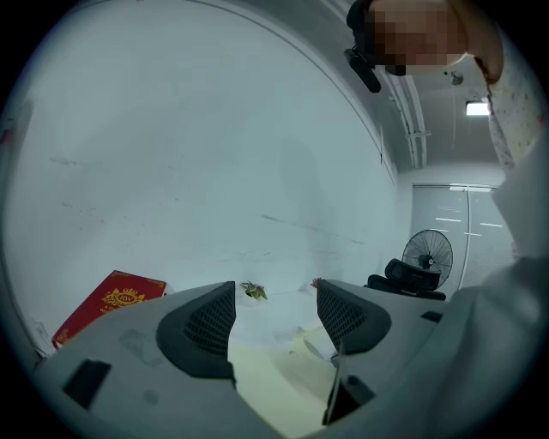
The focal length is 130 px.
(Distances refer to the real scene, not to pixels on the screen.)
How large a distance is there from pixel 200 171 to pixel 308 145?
46.7cm

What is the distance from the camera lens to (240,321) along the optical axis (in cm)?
29.8

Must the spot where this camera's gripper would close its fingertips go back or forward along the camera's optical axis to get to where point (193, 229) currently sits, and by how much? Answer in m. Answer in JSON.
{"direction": "forward", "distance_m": 0.217}

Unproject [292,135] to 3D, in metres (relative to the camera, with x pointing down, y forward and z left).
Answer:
(-0.351, 0.486, -0.072)

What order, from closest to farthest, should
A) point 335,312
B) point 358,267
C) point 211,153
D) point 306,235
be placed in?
1. point 335,312
2. point 211,153
3. point 306,235
4. point 358,267

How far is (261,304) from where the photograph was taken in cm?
40.3

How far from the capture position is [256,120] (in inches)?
15.57

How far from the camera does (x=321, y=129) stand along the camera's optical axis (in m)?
0.583

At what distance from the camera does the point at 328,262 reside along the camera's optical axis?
2.253 feet

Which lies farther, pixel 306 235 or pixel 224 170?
pixel 306 235

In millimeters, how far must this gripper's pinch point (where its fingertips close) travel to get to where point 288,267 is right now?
447

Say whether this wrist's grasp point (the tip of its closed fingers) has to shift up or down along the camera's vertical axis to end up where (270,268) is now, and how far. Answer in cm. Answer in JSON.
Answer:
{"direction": "down", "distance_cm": 14.0}

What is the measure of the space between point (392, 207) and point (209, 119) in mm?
2360

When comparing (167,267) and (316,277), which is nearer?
(167,267)

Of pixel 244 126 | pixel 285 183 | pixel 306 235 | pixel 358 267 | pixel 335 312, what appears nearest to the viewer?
pixel 335 312

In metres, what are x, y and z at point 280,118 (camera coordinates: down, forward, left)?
(-0.402, 0.445, -0.017)

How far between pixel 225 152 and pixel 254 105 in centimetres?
22.9

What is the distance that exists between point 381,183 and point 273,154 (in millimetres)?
1396

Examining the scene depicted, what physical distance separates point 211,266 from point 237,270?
3.41 inches

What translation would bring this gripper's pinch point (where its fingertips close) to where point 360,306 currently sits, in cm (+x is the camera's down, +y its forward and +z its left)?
(-1.1, -6.1, -3.3)

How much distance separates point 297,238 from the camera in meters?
0.539

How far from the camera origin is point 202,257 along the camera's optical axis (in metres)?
0.345

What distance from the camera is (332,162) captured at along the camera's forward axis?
25.28 inches

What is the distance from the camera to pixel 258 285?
410 mm

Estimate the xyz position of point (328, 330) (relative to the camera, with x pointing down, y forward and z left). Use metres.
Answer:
(0.080, 0.071, -0.037)

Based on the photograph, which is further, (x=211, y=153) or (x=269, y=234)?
(x=269, y=234)

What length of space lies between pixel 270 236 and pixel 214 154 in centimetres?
32.6
